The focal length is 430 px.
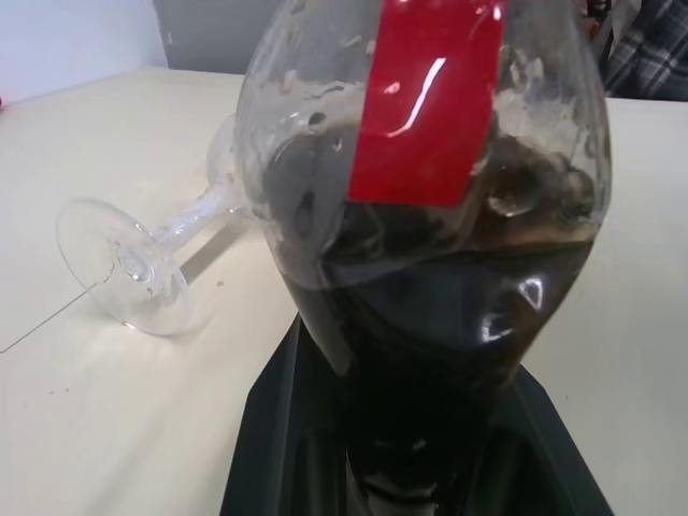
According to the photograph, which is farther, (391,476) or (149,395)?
(149,395)

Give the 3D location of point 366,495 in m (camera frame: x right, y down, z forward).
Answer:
(0.004, 0.038, 0.068)

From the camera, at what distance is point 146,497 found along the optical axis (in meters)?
0.14

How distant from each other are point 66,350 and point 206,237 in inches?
3.81

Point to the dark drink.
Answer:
(430, 321)

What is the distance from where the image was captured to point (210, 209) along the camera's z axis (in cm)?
20.8

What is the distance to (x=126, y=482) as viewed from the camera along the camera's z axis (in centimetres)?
14.2

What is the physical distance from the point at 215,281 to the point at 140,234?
0.06 m

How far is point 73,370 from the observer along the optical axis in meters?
0.18

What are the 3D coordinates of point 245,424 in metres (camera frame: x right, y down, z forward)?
(-0.014, 0.024, 0.061)

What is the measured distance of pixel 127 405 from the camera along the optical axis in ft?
0.55

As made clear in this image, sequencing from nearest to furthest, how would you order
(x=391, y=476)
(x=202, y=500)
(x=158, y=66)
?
(x=391, y=476), (x=202, y=500), (x=158, y=66)

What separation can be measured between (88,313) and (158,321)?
0.04 meters

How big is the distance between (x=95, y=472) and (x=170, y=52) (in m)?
0.76

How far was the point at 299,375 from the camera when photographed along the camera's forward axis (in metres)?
0.07

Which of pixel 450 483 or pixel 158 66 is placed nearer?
pixel 450 483

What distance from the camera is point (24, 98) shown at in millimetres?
544

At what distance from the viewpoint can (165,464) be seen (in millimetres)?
147
